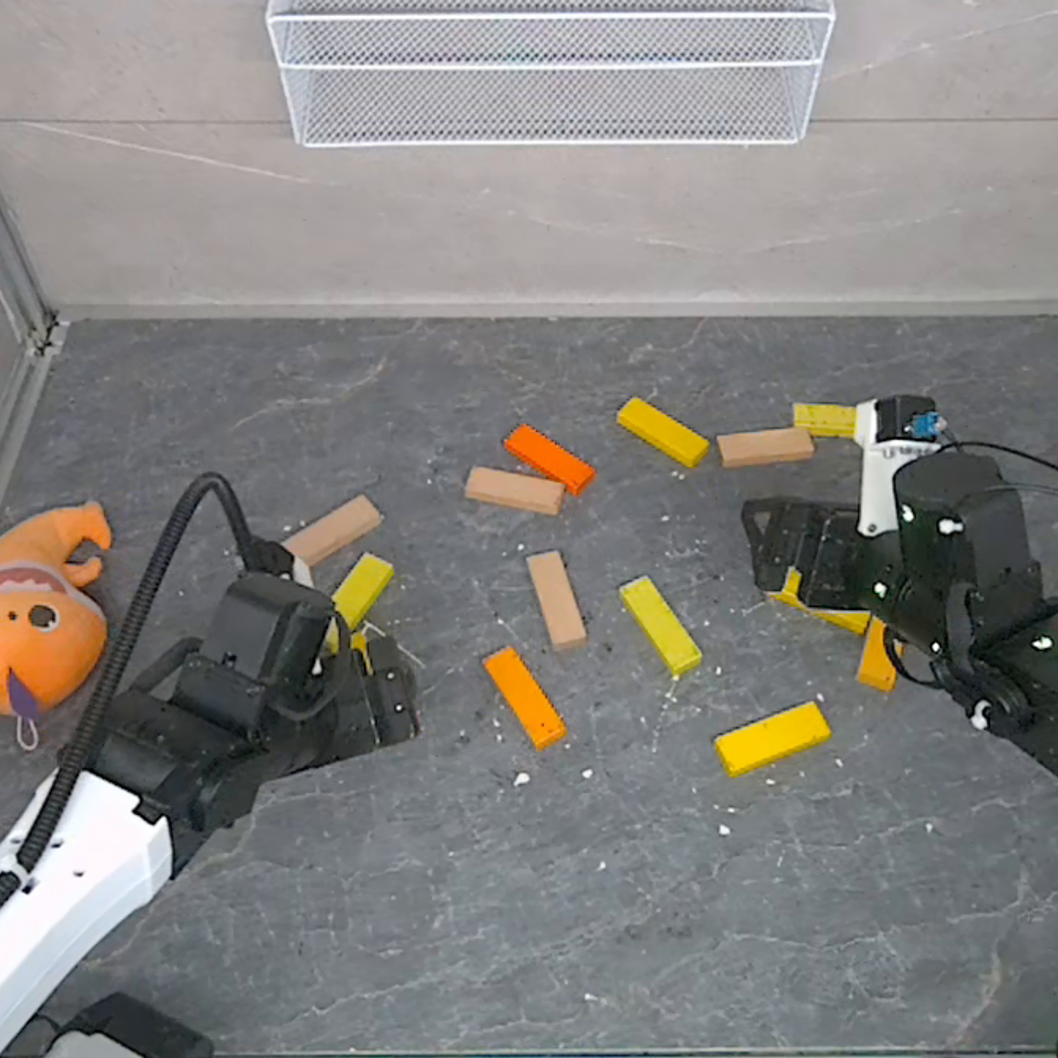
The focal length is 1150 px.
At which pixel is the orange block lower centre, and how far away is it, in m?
(533, 708), 0.937 m
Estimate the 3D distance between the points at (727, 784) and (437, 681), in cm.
24.9
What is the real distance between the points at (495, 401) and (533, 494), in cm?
12.6
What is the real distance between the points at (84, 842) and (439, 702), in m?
0.456
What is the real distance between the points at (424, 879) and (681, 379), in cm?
55.3
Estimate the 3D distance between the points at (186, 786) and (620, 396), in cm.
69.0
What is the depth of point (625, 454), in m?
1.114
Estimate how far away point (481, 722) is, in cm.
94.0
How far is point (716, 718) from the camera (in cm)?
94.5
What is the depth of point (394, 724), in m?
0.742
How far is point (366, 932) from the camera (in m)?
0.835
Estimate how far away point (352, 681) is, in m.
0.730
